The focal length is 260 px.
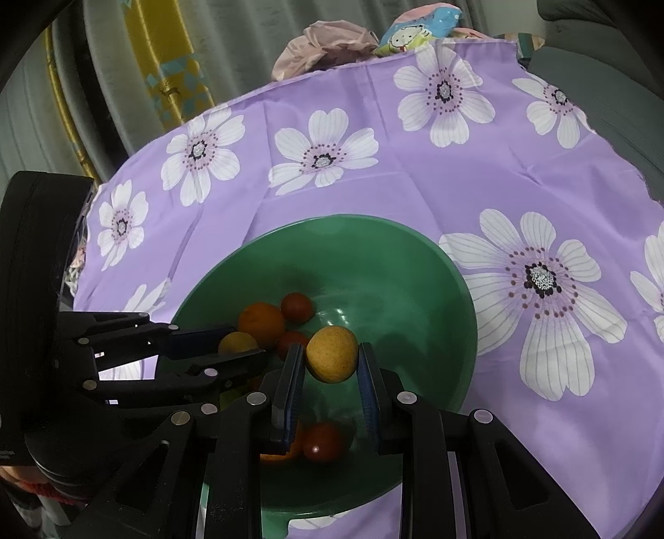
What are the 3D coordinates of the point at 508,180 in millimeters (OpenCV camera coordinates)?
(312, -183, 344)

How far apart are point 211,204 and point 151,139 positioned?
0.70 metres

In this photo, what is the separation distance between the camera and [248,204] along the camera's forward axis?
1.501ft

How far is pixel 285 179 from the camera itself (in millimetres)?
494

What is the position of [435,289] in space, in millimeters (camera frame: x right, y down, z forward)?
(67, 3, 152)

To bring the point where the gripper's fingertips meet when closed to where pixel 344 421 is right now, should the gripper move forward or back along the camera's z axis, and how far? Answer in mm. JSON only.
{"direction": "forward", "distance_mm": 34}

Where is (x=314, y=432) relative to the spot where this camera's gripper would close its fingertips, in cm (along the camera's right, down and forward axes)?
(-1.1, 5.7, 1.3)

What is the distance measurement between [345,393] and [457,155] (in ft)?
1.58

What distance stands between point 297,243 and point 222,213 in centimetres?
33.0

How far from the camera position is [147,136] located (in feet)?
2.42

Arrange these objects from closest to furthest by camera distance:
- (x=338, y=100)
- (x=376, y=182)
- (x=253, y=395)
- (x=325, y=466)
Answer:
1. (x=253, y=395)
2. (x=325, y=466)
3. (x=376, y=182)
4. (x=338, y=100)

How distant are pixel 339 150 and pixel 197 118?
379mm

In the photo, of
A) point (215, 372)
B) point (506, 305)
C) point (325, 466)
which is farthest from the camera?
point (506, 305)

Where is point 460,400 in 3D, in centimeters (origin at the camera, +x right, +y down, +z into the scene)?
(5.1, 4.5, 8.3)

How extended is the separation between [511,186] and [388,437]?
445 millimetres

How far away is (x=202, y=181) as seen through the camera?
1.682ft

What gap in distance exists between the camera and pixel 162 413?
7.3 cm

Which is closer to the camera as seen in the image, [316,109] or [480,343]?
[480,343]

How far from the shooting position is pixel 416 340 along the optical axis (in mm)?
181

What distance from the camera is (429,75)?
358 mm

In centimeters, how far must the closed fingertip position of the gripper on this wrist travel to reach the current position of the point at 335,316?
9.5

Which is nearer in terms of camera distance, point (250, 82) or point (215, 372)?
point (215, 372)

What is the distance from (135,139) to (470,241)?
1.21m

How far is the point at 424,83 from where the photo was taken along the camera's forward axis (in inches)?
14.90

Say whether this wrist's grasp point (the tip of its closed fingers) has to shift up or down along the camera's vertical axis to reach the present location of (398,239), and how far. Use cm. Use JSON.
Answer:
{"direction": "up", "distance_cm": 6.8}

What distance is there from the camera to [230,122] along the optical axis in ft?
1.57
